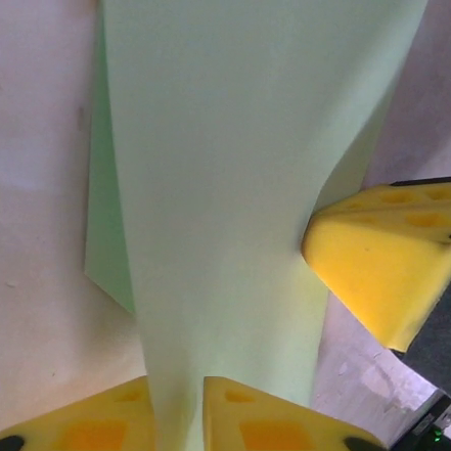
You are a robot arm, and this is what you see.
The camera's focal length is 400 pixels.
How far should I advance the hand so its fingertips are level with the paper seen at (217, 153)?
1.9 centimetres

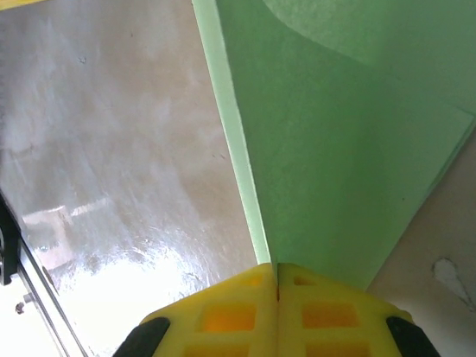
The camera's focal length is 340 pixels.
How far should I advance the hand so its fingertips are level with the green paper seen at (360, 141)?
0.6 centimetres

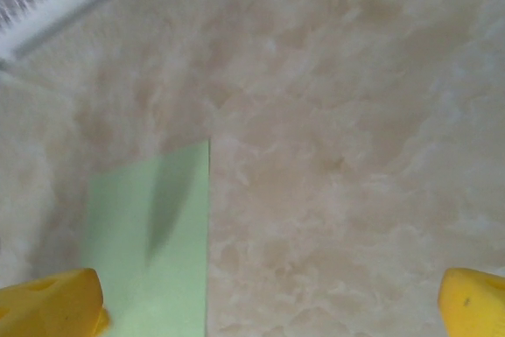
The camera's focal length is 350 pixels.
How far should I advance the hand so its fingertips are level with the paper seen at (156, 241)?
19.8 centimetres

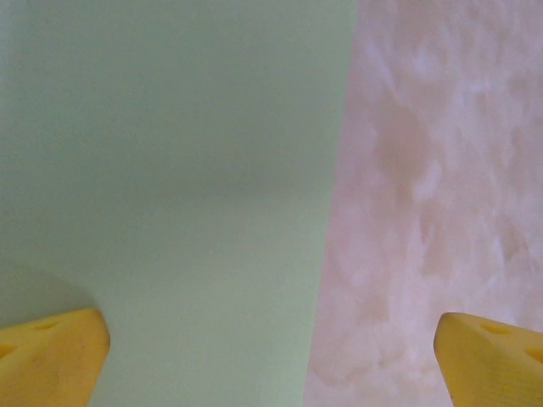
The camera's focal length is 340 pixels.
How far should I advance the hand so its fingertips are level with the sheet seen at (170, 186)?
2.3 centimetres

